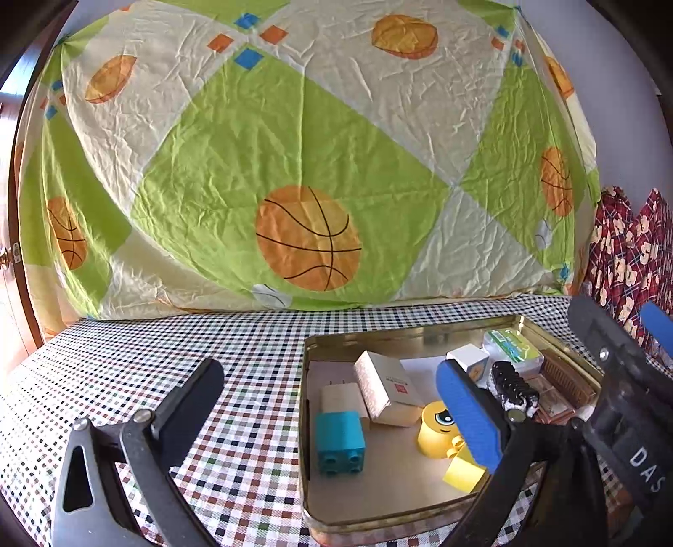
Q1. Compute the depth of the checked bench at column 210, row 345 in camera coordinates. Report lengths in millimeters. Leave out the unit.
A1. 337

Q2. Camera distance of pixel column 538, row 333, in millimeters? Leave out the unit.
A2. 237

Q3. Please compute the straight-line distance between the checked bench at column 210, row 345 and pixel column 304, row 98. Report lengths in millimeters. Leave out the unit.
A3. 386

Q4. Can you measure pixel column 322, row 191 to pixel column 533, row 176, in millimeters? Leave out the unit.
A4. 429

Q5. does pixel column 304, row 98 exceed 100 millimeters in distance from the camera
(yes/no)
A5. yes

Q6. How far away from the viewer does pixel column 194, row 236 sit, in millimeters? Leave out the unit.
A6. 355

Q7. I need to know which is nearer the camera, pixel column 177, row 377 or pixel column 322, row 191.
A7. pixel column 177, row 377

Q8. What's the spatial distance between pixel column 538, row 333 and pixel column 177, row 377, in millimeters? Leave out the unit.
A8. 447

